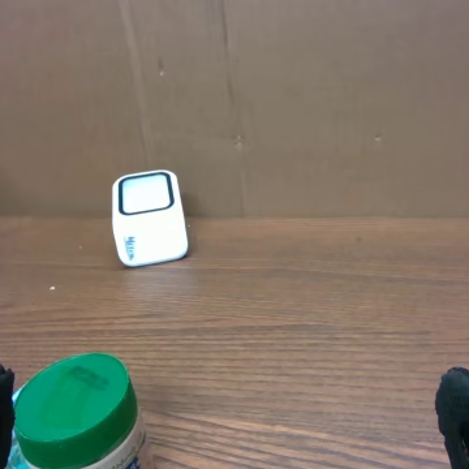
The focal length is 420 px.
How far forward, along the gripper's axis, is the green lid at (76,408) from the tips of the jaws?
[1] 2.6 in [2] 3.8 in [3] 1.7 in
[2] 3.8 in
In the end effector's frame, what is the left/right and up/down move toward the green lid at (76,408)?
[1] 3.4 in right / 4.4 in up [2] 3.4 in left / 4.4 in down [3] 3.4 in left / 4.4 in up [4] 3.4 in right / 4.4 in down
[2] 3.4 in left / 4.4 in down
